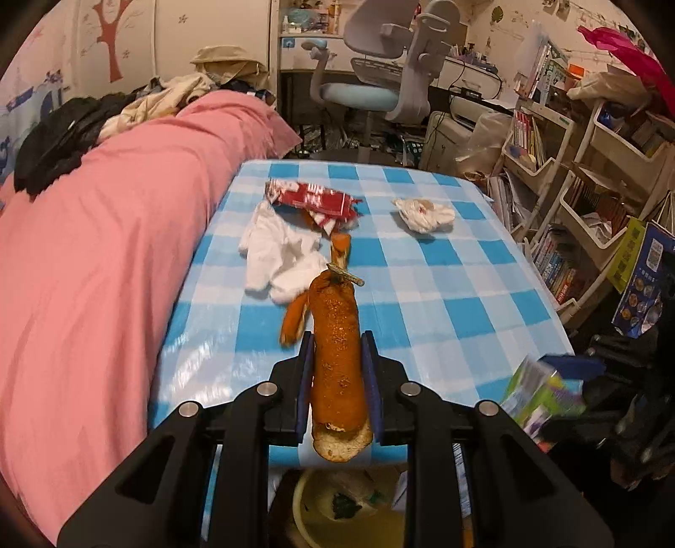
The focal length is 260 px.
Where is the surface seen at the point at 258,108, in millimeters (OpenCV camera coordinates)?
(-243, -527, 681)

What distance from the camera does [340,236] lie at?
1.074 feet

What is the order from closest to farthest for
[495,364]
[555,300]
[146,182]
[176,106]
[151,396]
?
[151,396], [495,364], [146,182], [176,106], [555,300]

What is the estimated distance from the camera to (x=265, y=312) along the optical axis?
258 mm

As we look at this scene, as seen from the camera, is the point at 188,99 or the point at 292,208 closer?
the point at 292,208

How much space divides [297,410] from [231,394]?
156 millimetres

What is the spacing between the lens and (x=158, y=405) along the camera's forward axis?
0.556ft

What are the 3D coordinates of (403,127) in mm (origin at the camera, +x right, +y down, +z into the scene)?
(463, -993, 1525)

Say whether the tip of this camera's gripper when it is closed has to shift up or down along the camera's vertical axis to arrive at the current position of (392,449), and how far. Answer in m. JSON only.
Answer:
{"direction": "down", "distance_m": 0.109}

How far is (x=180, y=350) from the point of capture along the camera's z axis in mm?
212

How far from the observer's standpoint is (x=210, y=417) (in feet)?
0.216

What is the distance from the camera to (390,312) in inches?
10.73

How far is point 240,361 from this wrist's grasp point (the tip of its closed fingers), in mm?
129

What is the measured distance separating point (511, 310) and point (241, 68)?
1253mm

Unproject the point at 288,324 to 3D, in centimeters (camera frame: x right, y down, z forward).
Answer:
(-4.2, 4.6, 23.3)

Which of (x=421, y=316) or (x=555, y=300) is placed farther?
(x=555, y=300)

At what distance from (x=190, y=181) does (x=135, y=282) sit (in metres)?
0.209

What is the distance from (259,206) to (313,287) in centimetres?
21.5

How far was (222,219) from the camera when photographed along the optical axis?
13.80 inches

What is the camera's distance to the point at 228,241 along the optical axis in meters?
0.322

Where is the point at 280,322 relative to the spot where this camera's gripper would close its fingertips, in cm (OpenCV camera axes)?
(-5.4, 1.3, 12.1)

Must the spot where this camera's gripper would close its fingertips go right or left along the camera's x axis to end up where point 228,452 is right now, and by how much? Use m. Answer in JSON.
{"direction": "left", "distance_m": 0.026}

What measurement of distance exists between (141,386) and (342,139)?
65.24 inches

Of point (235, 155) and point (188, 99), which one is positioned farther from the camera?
point (188, 99)

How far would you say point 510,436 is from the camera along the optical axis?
0.049 metres

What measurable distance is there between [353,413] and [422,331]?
183 mm

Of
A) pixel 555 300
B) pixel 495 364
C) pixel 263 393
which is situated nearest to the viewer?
pixel 263 393
